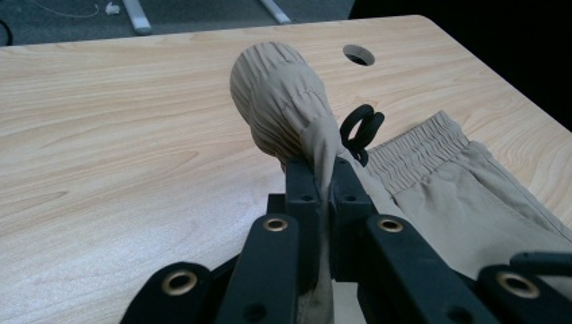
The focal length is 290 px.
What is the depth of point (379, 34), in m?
0.481
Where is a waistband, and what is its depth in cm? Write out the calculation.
Location: (406, 158)
Edge pixels: (404, 134), (429, 174)
Size in the image = √((429 − 404)² + (174 − 134)²) = 47 px
True size ≈ 5.2 cm
Depth = focal length × true size ÷ size in the image = 290 × 5.2 ÷ 47 = 32.1 cm
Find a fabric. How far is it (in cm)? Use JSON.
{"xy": [436, 182], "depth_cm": 30.3}
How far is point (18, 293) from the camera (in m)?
0.172
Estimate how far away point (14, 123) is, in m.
0.233
